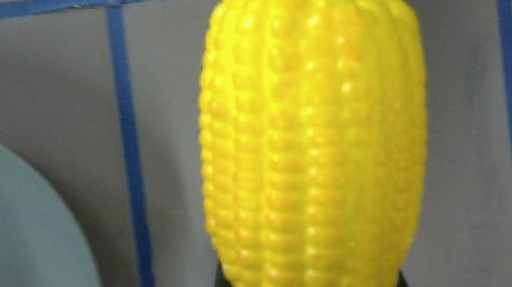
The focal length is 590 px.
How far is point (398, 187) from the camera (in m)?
0.12
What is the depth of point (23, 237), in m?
0.27
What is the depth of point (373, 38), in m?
0.11
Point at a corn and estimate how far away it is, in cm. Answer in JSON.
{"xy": [314, 73], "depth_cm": 11.1}
